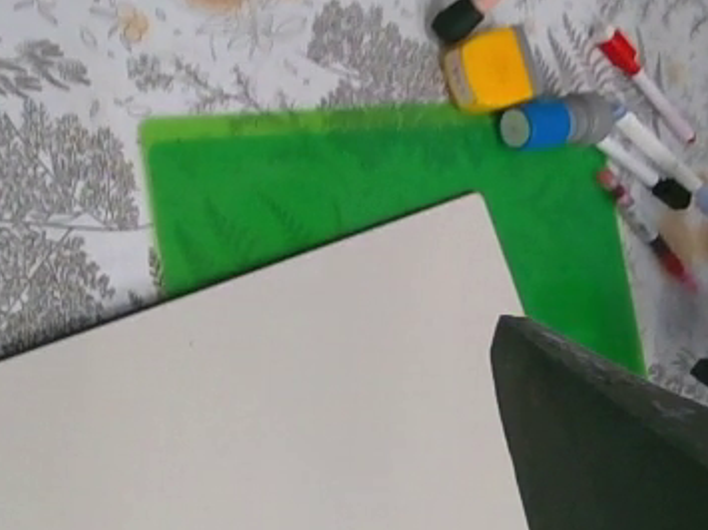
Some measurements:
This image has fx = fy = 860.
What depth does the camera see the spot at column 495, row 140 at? 0.509 meters
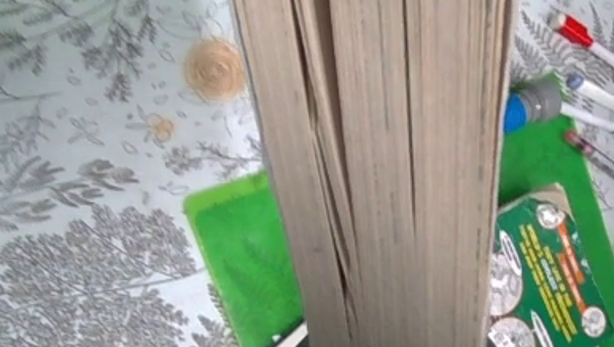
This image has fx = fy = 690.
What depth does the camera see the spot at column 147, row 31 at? 0.455 meters
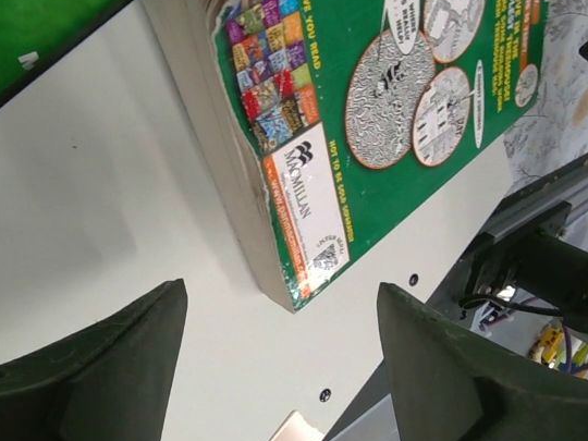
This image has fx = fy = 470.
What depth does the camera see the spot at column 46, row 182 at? 0.137 meters
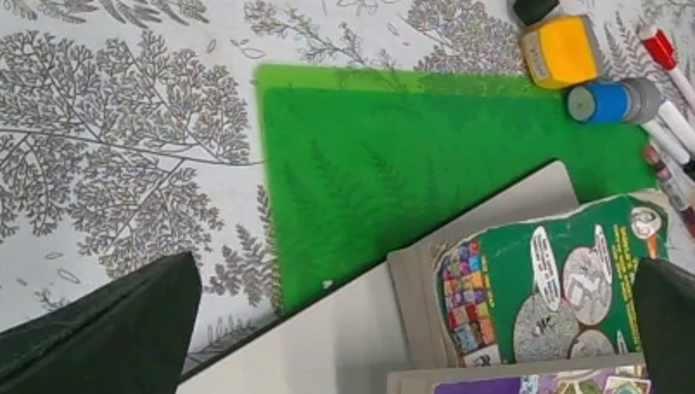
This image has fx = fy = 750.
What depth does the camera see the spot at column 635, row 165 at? 0.516 meters
